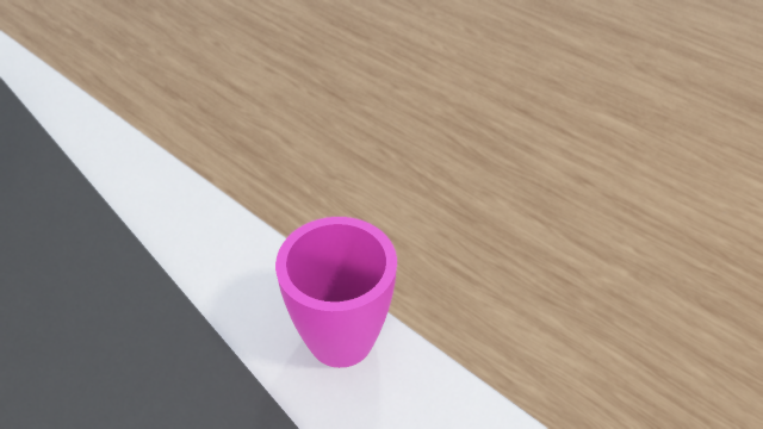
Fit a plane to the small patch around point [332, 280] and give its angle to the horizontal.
approximately 79°

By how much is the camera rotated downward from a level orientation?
approximately 47°

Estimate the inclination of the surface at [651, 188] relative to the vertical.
approximately 90°

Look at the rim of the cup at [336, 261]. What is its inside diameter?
approximately 4.3 cm

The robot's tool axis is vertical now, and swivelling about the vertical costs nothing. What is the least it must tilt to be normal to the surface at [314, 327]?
approximately 84°

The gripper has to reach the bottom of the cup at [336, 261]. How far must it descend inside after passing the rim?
approximately 5.6 cm

